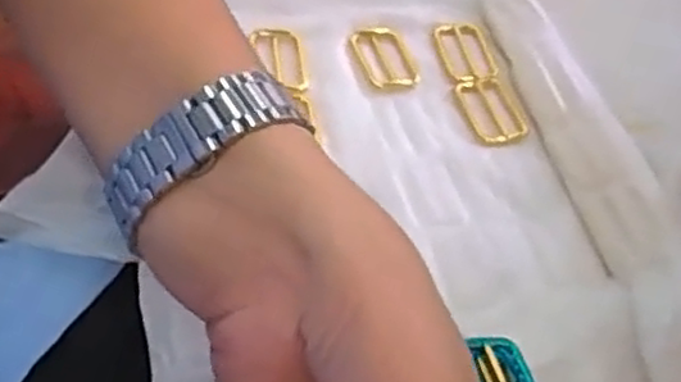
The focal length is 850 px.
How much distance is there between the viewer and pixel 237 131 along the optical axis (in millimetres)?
251

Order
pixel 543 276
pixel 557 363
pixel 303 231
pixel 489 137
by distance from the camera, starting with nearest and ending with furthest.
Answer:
pixel 303 231, pixel 557 363, pixel 543 276, pixel 489 137

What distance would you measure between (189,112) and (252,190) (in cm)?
3.2

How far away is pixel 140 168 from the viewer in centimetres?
25.5

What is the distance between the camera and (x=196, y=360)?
0.34m

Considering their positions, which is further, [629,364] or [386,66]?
[386,66]

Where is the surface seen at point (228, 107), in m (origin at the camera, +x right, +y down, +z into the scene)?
(-0.033, -0.025, 0.252)

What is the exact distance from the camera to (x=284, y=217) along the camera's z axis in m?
0.24

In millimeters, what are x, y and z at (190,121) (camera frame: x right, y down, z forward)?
(-45, -21, 252)

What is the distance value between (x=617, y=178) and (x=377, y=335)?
0.22m

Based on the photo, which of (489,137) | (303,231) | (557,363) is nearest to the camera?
(303,231)

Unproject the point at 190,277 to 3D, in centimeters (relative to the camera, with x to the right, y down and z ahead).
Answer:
(-4.5, 2.6, 25.1)

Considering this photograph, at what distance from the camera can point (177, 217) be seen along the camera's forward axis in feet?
0.82

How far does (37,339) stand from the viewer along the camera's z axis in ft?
1.29

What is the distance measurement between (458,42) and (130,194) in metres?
0.28

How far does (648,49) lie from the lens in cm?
54.3

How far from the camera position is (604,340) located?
0.37 m

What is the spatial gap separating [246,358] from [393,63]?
0.26 metres

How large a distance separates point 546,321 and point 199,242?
0.19 m

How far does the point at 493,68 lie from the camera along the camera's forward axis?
48.0 centimetres

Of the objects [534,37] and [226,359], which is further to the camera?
[534,37]

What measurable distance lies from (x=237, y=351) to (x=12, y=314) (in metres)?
0.19

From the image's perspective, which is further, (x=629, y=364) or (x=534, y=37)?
(x=534, y=37)
